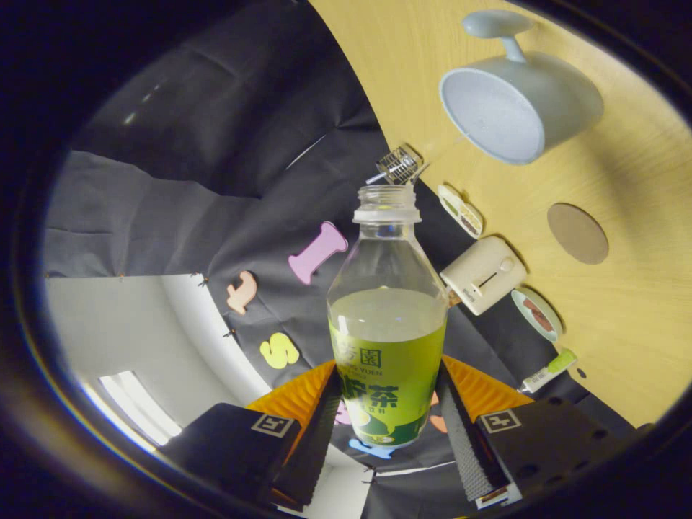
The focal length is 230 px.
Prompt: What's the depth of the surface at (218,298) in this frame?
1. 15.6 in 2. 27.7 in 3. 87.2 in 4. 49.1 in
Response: 4

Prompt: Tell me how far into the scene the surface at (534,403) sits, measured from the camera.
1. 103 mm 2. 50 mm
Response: 2

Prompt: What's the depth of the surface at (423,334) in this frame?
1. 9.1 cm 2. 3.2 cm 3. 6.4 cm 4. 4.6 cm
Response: 1

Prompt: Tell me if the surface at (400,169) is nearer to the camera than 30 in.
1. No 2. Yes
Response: 2

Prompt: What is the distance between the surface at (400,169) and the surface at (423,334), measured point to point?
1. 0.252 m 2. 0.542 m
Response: 2

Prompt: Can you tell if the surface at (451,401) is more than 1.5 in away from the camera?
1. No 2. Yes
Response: 2

